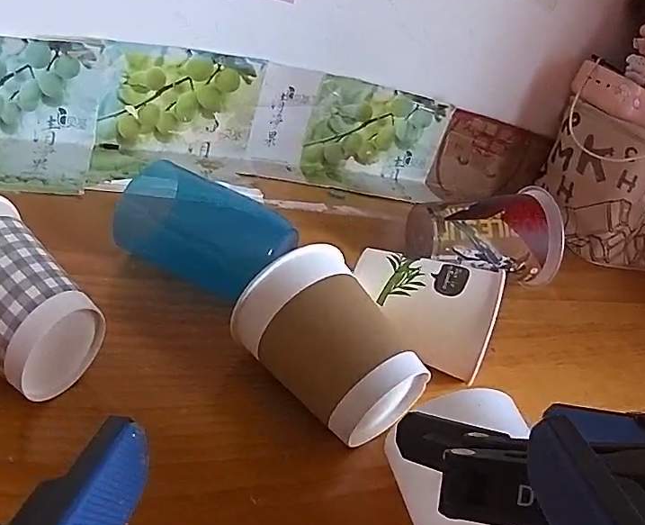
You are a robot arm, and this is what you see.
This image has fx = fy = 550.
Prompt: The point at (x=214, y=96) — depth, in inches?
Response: About 20 inches.

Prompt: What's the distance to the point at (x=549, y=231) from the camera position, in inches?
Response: About 17 inches.

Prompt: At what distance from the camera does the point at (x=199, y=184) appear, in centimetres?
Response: About 33 centimetres.

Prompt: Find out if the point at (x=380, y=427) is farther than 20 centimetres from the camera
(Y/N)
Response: Y.

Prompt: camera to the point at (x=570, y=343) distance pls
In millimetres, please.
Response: About 414 millimetres.

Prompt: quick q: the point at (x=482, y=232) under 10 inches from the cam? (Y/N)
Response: N.

